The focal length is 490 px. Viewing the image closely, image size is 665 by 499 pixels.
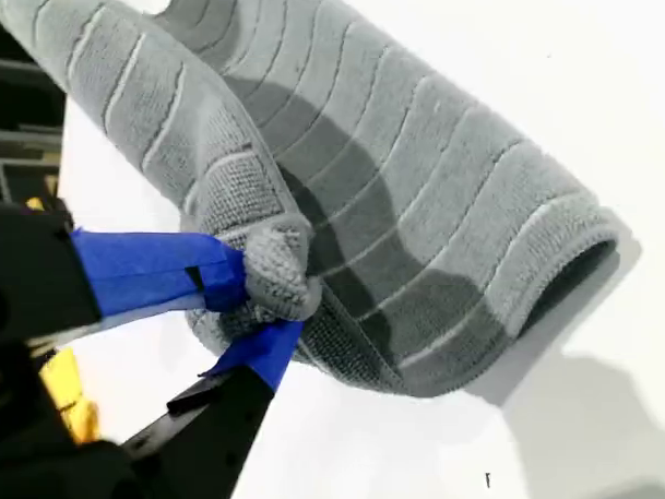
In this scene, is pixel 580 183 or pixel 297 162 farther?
pixel 297 162

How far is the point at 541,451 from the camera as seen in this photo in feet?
0.58

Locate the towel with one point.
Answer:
(423, 206)

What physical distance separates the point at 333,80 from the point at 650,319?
16.8cm

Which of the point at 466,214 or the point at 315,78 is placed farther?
the point at 315,78

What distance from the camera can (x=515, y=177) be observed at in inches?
6.75

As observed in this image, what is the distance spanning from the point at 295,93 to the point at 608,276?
0.561 feet

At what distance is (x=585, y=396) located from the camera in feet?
0.54

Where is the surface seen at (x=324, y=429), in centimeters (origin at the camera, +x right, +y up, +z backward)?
(-0.4, -9.9, -27.1)

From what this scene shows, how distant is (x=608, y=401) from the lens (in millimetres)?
159

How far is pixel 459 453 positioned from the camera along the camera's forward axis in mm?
205

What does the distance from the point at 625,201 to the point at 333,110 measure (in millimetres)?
135

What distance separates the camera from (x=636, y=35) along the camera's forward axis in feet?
0.48

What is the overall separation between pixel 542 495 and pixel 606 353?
60 millimetres

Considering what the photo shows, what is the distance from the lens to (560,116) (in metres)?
0.17

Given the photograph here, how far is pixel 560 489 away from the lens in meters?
0.17

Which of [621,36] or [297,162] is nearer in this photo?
[621,36]

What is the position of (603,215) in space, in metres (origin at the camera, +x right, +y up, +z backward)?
(0.084, 0.010, -0.152)
